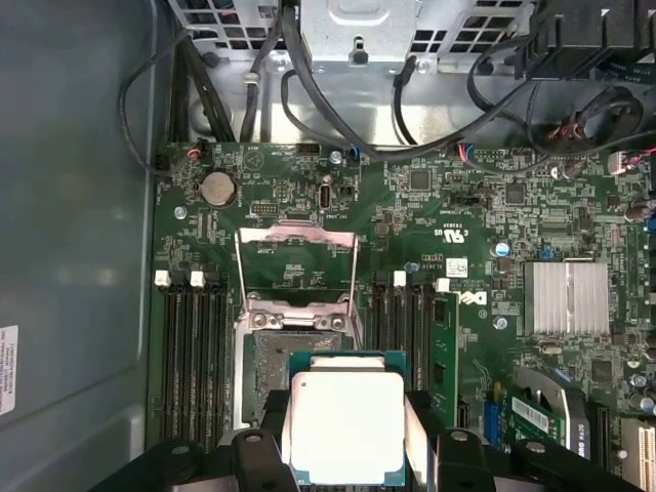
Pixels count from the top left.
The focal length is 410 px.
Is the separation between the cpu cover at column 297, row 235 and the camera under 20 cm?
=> No
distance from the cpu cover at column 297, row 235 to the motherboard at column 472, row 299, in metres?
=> 0.112 m
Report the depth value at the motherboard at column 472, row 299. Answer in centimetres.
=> 24.4 cm
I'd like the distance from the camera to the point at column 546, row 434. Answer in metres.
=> 0.180 m
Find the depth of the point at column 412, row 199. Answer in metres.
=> 0.248 m
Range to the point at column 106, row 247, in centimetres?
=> 20.0 cm
